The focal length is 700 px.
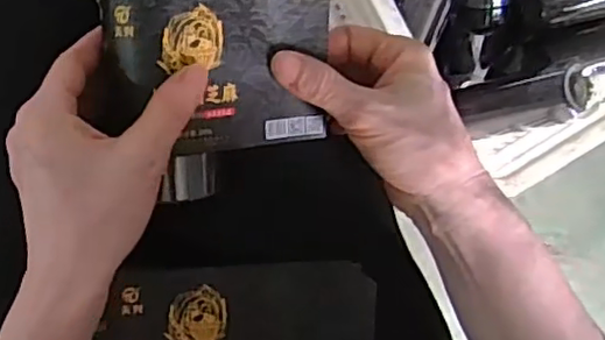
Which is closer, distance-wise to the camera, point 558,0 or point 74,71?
point 74,71

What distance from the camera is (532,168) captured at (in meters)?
0.709

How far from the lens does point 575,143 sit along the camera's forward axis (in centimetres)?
71.3

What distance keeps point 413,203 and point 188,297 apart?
0.473 ft

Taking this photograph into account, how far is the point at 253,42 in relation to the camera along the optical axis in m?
0.392

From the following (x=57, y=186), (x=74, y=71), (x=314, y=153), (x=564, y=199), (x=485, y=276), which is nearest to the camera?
(x=57, y=186)

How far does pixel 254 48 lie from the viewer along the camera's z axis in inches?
15.50

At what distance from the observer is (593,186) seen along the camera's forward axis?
115.9 centimetres

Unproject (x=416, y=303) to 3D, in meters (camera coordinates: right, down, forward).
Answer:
(0.072, 0.086, 0.463)

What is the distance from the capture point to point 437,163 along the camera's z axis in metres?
0.382

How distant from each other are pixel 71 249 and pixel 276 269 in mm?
146

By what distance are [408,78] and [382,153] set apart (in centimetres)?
4.6

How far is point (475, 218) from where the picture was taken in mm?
387

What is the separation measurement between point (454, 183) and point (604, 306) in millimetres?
941

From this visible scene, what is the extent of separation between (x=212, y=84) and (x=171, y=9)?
0.046m

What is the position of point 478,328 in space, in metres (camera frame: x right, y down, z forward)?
(0.099, 0.091, 0.413)

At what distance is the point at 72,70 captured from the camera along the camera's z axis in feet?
1.192

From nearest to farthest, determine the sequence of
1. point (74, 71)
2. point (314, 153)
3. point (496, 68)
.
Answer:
1. point (74, 71)
2. point (314, 153)
3. point (496, 68)

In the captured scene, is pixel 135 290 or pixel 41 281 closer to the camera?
pixel 41 281

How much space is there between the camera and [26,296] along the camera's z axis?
331 mm

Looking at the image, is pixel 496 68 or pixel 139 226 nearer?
pixel 139 226

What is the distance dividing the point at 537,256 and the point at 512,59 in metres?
0.503

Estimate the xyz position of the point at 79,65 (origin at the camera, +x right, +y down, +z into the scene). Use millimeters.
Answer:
(-121, -57, 369)
